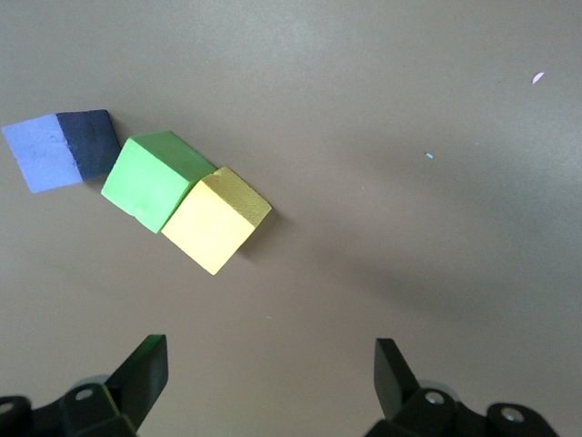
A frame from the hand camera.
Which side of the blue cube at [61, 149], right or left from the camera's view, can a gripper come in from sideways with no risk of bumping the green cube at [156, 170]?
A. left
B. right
A. left
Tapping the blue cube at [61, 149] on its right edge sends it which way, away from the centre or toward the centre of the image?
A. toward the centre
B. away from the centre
B. away from the centre
